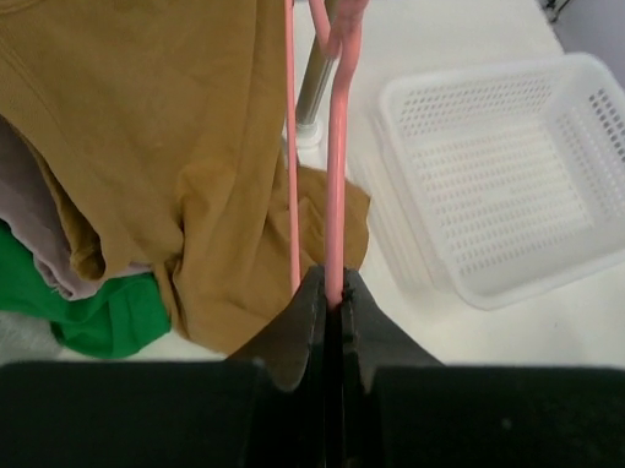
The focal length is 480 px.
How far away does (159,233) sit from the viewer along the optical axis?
1.261 ft

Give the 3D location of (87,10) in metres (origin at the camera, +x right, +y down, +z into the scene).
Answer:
(-0.105, -0.104, 0.224)

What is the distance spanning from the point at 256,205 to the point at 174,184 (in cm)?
8.9

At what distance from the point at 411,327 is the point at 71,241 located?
1.173 ft

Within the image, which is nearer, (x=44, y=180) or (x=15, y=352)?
(x=44, y=180)

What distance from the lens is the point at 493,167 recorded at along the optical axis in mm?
625

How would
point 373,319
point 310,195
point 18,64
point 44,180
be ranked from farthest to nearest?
point 310,195, point 44,180, point 18,64, point 373,319

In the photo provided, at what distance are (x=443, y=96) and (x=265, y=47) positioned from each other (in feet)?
0.781

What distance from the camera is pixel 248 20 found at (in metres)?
0.378

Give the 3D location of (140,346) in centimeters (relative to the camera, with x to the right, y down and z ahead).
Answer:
(-16.0, 10.4, 46.1)

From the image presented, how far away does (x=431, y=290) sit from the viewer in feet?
1.810

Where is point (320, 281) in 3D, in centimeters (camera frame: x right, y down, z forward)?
(0.2, 1.2, 12.8)

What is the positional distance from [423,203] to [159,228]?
9.68 inches

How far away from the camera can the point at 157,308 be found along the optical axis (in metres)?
0.452

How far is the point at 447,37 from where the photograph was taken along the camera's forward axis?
69.4 cm

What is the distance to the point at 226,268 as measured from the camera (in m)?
0.468

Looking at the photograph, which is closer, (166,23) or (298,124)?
(166,23)

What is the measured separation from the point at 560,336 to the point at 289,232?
357 mm

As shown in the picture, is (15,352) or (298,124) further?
(298,124)

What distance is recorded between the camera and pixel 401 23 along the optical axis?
26.85 inches

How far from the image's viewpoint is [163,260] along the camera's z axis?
0.428 meters

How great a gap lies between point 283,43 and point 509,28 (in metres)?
0.478

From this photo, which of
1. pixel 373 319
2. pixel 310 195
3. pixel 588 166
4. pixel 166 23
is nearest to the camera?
pixel 373 319
